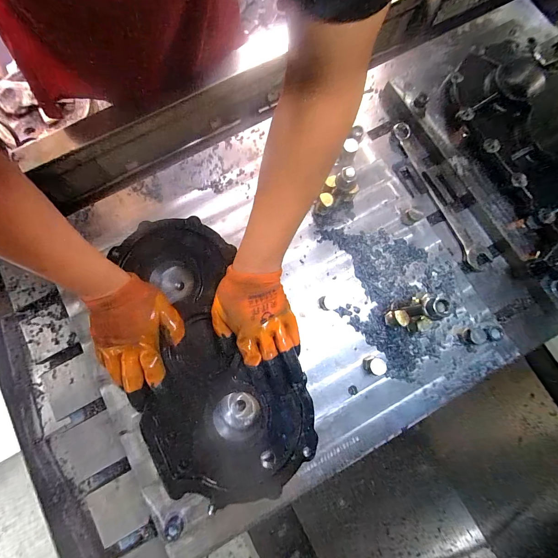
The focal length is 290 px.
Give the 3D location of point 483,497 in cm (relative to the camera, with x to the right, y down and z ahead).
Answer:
(51.3, 54.9, 77.9)

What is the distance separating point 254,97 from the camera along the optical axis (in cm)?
78.0

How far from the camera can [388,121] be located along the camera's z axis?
22.64 inches

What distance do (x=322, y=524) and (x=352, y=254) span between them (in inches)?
30.52

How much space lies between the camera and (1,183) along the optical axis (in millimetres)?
276

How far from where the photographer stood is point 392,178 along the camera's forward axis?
1.741ft

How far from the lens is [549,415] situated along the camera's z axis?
2.781 feet

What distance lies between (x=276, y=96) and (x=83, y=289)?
0.717 metres

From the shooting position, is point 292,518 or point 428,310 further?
point 292,518

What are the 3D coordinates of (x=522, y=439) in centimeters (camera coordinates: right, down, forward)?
(66.8, 43.9, 84.9)

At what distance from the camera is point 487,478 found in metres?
0.791

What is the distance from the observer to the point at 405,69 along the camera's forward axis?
22.75 inches

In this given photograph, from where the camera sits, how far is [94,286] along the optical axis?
352 millimetres

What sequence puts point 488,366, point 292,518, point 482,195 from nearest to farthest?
1. point 488,366
2. point 482,195
3. point 292,518

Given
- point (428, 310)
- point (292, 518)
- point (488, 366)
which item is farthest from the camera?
point (292, 518)

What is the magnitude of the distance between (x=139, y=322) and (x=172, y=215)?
0.222m

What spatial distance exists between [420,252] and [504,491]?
2.374 ft

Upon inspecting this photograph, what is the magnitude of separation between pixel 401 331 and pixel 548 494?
0.744 metres

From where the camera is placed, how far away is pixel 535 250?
50.4 cm

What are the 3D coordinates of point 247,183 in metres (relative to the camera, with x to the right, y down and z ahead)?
(-0.057, -0.169, 0.510)

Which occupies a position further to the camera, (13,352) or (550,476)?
(550,476)

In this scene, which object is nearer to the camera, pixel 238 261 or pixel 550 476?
pixel 238 261

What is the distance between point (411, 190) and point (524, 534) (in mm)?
889
